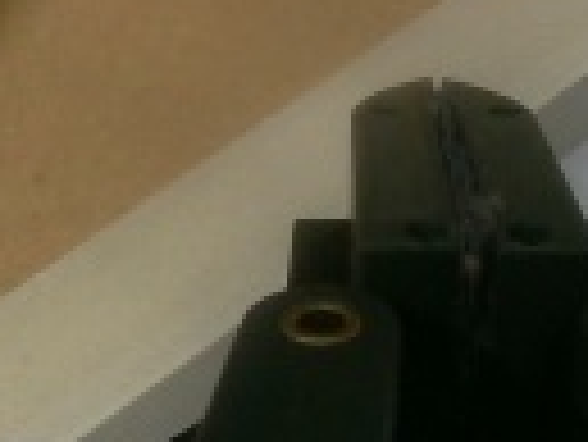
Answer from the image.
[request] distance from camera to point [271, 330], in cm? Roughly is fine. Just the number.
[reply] 7
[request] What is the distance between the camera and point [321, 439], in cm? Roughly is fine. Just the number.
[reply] 6
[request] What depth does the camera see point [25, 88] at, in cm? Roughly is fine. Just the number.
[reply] 15
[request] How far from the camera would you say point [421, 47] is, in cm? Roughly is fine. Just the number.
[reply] 14
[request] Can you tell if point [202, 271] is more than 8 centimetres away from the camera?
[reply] Yes.
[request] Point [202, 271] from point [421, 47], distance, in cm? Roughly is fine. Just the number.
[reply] 4
